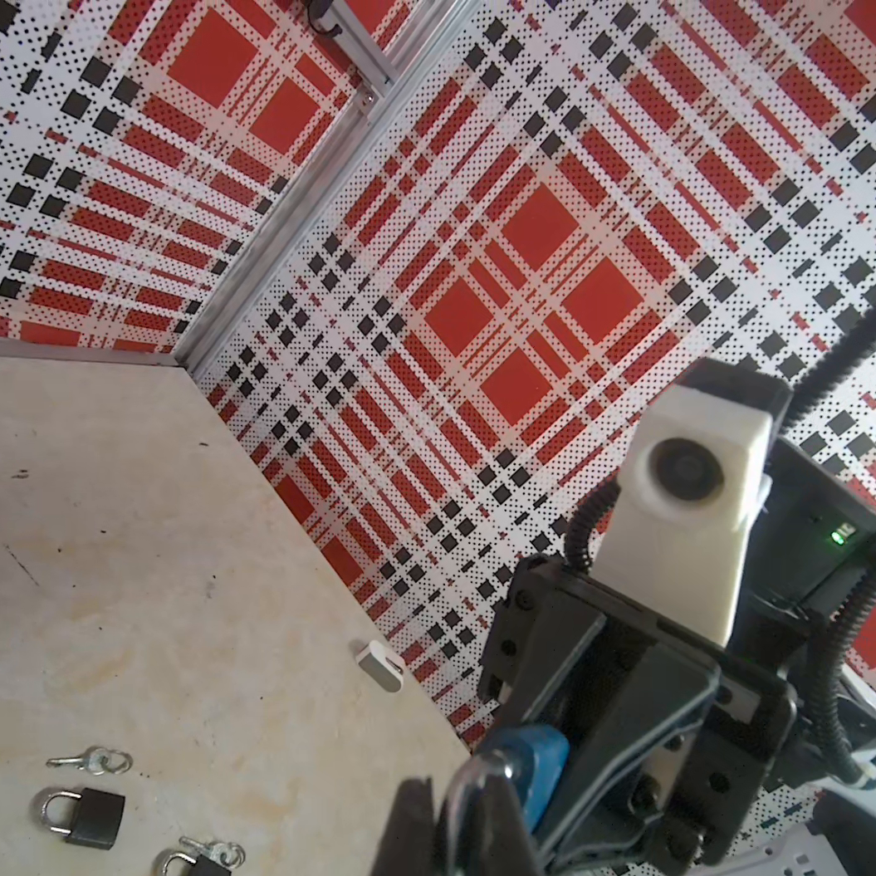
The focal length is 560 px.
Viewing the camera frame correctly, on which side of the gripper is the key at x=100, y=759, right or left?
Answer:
left
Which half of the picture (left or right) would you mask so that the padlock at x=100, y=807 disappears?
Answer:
left
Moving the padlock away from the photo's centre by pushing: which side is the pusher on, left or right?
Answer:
right
